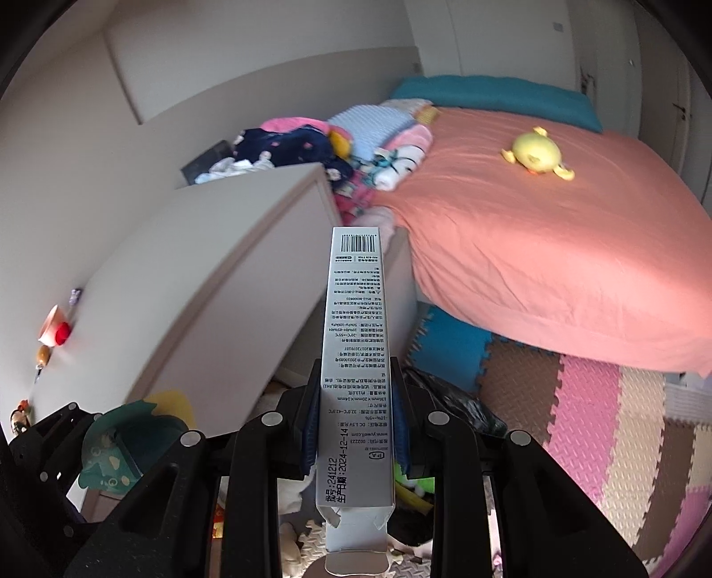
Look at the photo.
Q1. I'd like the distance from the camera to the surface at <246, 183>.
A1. 38 cm

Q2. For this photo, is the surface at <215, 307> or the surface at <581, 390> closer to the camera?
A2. the surface at <215, 307>

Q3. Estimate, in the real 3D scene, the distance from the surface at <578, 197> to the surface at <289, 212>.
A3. 84 cm

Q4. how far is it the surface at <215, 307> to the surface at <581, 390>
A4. 104 cm

